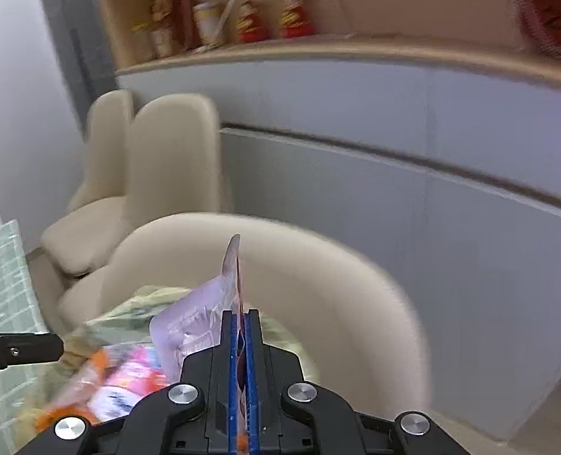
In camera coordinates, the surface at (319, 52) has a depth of 674 mm.
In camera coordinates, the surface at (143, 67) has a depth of 1140 mm.
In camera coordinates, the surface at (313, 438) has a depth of 66 mm.
